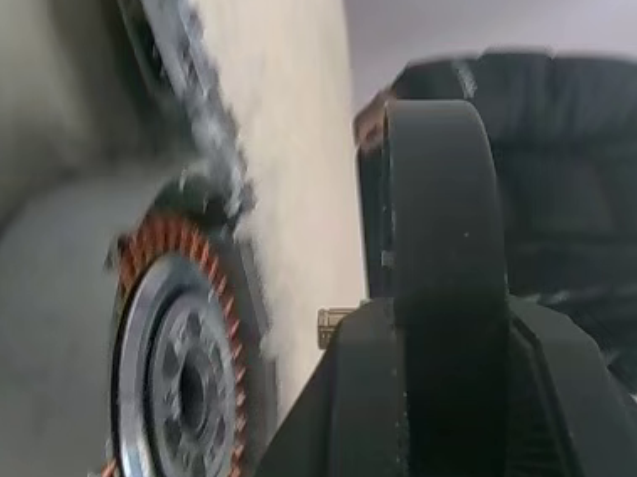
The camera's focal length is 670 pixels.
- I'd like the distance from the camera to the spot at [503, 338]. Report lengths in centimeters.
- approx. 8.0 centimeters
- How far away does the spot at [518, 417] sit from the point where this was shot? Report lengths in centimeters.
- approx. 7.4 centimeters
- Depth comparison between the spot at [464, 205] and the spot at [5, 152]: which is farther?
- the spot at [5, 152]
